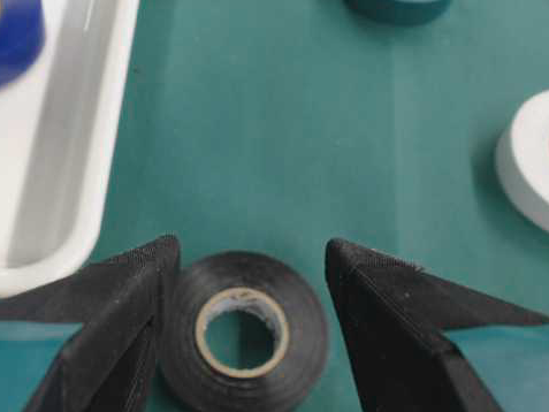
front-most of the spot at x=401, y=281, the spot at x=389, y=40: The spot at x=401, y=281
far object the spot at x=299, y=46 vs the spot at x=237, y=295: The spot at x=299, y=46
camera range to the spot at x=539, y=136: 35.6 centimeters
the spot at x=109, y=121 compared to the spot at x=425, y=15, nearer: The spot at x=109, y=121
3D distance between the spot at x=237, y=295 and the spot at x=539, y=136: 16.9 centimeters
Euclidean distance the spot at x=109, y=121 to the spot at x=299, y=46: 13.0 centimeters
